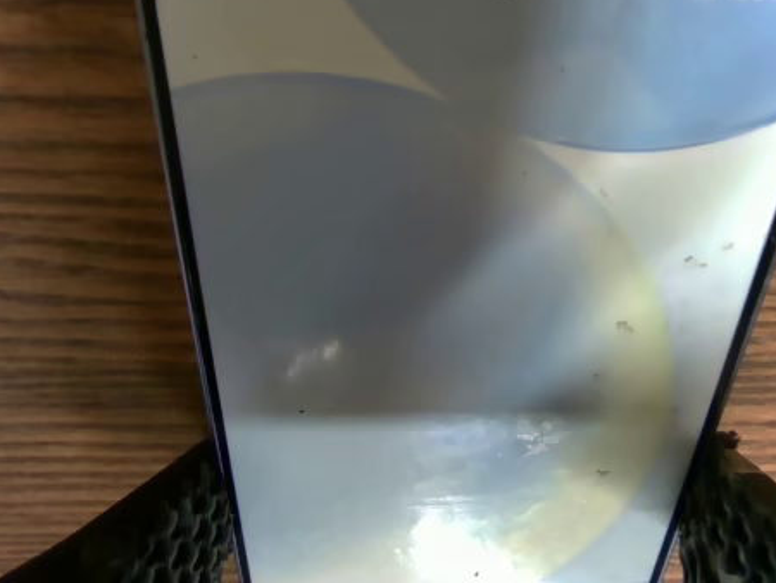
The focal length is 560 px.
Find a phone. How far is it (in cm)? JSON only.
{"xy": [452, 307], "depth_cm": 7.5}
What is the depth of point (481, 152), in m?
0.067
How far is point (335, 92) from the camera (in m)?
0.063
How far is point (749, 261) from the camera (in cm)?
7.2
